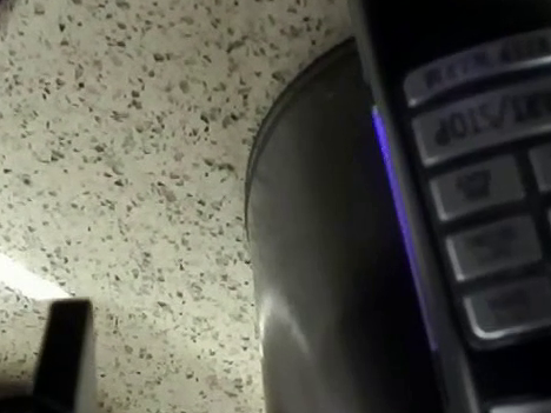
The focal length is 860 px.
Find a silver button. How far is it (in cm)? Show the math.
Position in the image: (497, 247)
Opposite edges: (450, 259), (537, 236)
Size in pixels = sqrt((537 - 450)^2 + (259 - 236)^2) = 90 px
True size: about 1.4 cm
Distance = focal length * true size / size in pixels = 860 * 1.4 / 90 = 13.4 cm
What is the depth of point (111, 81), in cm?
35.1
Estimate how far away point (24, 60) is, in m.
0.35
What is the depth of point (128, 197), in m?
0.38
